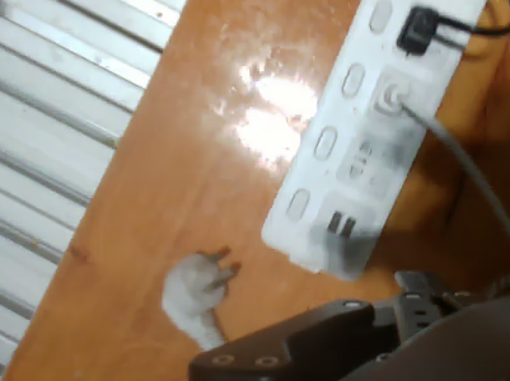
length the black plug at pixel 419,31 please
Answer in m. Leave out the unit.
0.030
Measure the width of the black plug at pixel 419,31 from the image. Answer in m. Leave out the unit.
0.019
